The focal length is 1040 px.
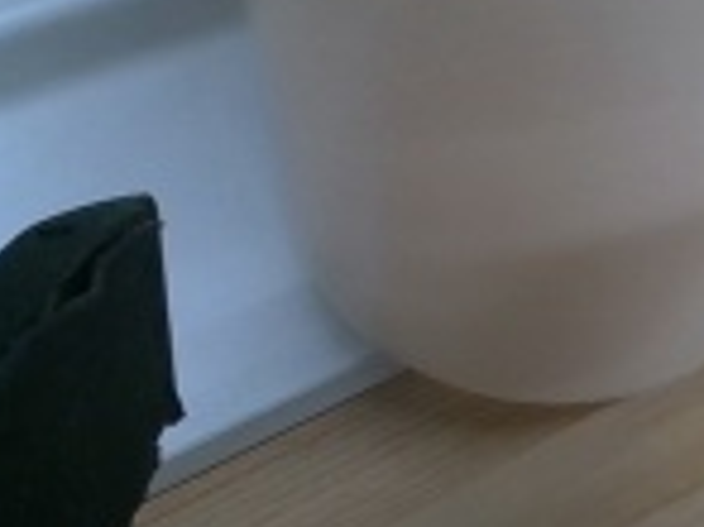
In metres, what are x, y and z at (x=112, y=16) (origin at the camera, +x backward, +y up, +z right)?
(-0.210, 0.049, -0.047)

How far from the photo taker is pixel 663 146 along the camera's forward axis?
0.104 metres

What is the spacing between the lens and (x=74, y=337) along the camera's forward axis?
0.269 ft

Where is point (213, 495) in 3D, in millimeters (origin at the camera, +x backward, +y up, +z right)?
(-170, -37, -21)

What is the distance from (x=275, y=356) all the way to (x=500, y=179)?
67mm

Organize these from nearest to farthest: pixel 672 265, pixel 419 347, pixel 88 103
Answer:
pixel 672 265
pixel 419 347
pixel 88 103

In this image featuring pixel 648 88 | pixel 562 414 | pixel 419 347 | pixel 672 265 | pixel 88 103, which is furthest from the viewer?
pixel 88 103

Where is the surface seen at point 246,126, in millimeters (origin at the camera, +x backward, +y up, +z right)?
(-192, 25, -19)

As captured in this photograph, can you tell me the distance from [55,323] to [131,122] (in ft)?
0.397

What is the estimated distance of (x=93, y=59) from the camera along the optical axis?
0.669ft

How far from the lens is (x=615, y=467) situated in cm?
16.7

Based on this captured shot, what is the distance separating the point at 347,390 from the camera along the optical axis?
17.0 centimetres

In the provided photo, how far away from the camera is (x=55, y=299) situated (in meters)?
0.081

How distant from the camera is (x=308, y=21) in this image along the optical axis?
0.352 ft

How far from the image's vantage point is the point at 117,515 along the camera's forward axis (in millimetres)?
91

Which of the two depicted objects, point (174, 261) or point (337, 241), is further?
point (174, 261)

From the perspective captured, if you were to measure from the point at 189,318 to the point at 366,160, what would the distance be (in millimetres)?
62

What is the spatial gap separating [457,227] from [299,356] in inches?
2.10

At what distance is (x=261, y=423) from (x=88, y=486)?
0.082m

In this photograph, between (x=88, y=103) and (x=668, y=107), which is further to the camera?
(x=88, y=103)

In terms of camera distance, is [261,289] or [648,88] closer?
[648,88]

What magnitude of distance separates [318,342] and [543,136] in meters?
0.073

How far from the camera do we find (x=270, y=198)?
183mm
